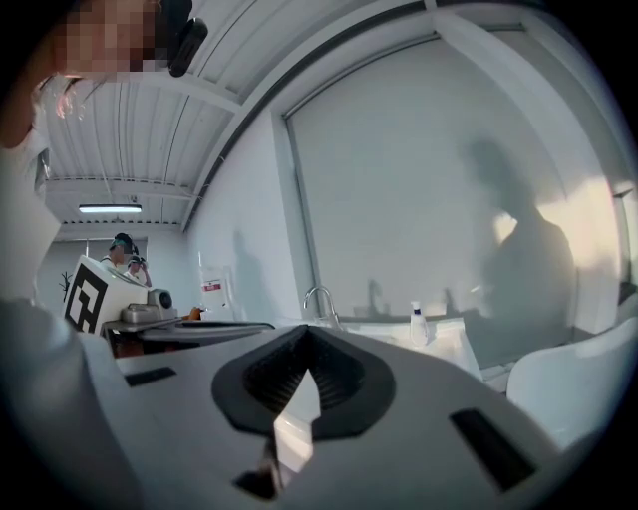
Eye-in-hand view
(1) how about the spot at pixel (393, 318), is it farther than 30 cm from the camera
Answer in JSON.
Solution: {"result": true}
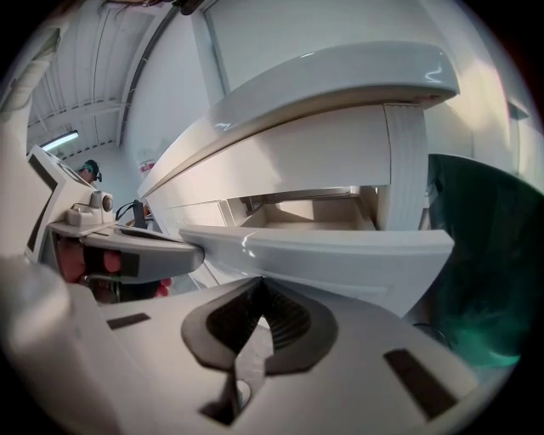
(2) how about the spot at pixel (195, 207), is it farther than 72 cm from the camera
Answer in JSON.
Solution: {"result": false}
